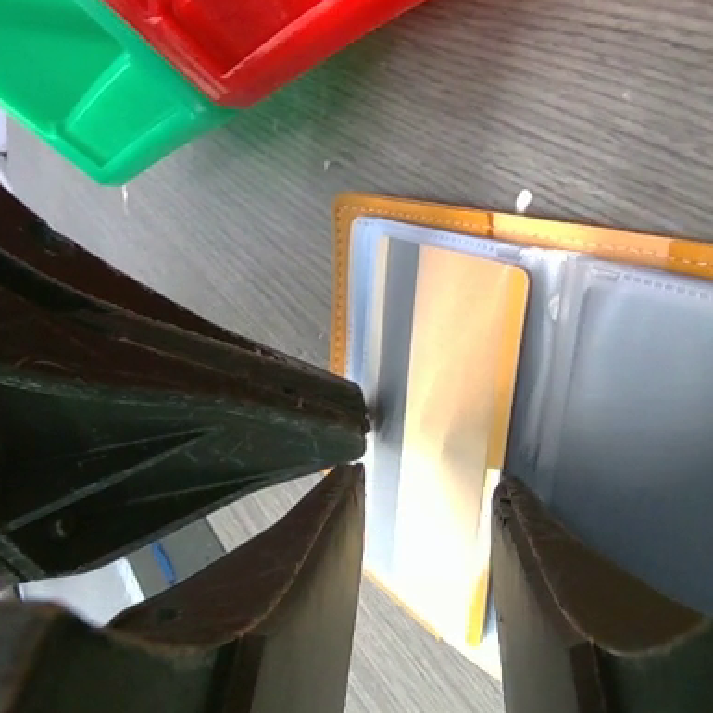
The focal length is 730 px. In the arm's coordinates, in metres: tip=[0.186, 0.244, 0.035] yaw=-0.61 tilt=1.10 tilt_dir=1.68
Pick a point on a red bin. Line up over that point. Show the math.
Red bin: pixel (243, 23)
Going straight down, the gripper lands at: (487, 473)
Offset right in the picture ≈ -0.036 m
Offset up in the picture ≈ 0.095 m
Picture right, in the arm's axes = (cos(yaw), sin(yaw)) = (cos(-0.61), sin(-0.61)) = (0.820, -0.573)
Picture up, in the arm's axes = (-sin(yaw), cos(yaw)) = (0.573, 0.820)
Move = offset right × picture right + offset up × picture up = -0.036 × (0.820, -0.573) + 0.095 × (0.573, 0.820) = (0.025, 0.099) m
Goal = tip + move = (0.186, 0.244) + (0.025, 0.099) = (0.211, 0.343) m
Distance to move = √(0.025² + 0.099²) = 0.102 m
Lined up to begin with (within 0.02 m)? 0.102 ≥ 0.02, so no
